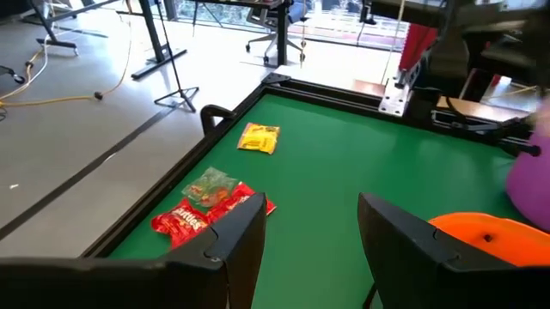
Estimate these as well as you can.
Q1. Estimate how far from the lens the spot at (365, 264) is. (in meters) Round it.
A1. 0.4 meters

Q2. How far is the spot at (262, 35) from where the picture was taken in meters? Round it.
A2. 3.4 meters

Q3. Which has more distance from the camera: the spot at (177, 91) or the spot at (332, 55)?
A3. the spot at (332, 55)

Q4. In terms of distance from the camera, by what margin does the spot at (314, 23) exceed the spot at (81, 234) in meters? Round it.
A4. 1.9 meters

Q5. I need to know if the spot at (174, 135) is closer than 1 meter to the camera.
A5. no

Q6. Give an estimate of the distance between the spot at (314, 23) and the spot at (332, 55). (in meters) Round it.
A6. 0.6 meters

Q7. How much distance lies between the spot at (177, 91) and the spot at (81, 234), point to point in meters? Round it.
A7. 1.4 meters

